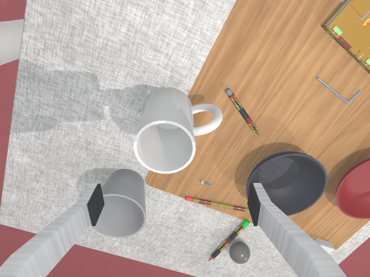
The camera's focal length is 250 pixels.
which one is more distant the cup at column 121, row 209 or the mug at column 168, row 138 cup
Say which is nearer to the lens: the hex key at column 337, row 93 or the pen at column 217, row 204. hex key
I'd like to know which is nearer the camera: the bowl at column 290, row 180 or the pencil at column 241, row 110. pencil
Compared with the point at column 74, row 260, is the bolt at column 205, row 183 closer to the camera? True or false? True.
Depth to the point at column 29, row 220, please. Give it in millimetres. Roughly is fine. 475
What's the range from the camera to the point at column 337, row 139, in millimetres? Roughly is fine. 396
